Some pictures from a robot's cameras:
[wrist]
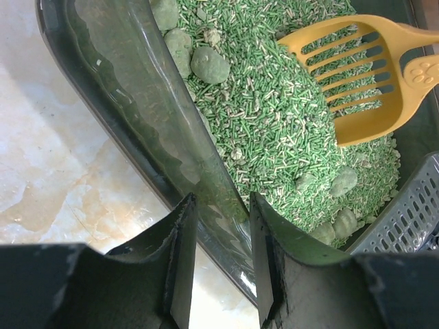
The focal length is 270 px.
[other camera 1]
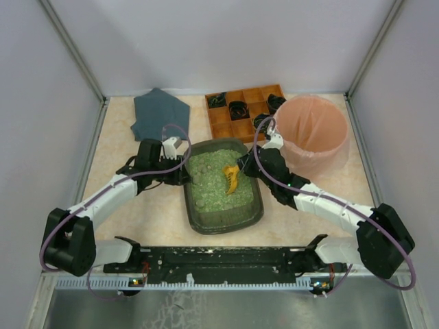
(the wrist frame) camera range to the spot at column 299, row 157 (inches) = 8
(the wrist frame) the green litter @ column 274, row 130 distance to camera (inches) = 8
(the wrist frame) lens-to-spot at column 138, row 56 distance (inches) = 4
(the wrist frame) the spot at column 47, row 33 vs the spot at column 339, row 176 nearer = spot at column 47, row 33
